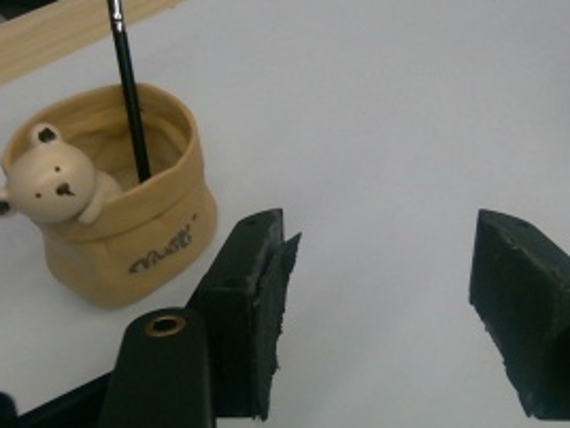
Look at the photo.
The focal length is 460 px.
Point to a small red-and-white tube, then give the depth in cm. There isn't a small red-and-white tube in this view.
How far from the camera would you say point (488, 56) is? 37.6 cm.
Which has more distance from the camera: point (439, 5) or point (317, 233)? Point (439, 5).
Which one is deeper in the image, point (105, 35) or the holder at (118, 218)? Point (105, 35).
